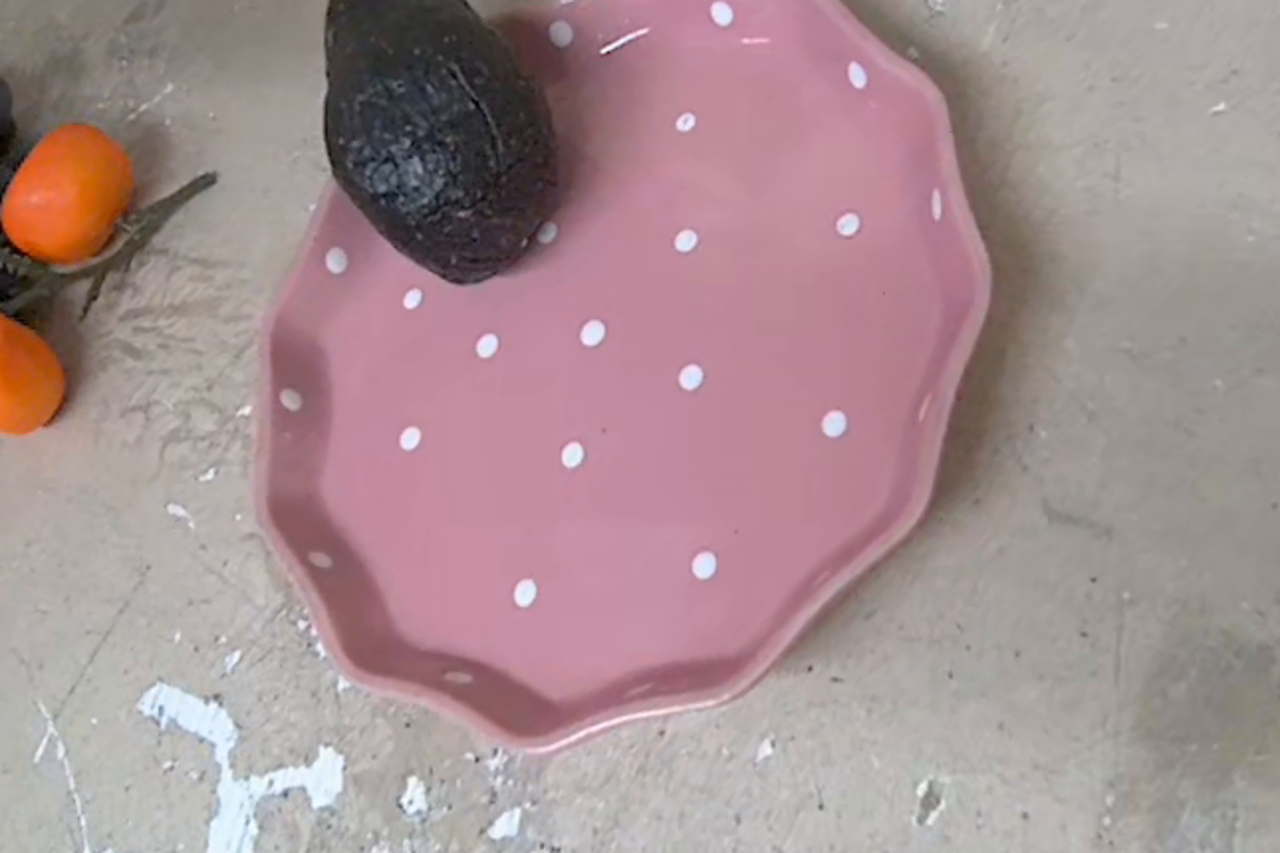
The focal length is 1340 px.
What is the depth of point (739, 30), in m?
0.36
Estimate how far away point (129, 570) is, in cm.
38.5
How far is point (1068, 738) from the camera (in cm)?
27.5
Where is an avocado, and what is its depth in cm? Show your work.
Position in the image: (435, 118)
Endpoints: (326, 1), (538, 243)
Size in pixels = √((538 − 326)² + (243 − 1)²) = 322 px
Real size ≈ 8.0 cm
Distance = focal length × real size ÷ size in pixels = 1340 × 8.0 ÷ 322 = 33.3 cm
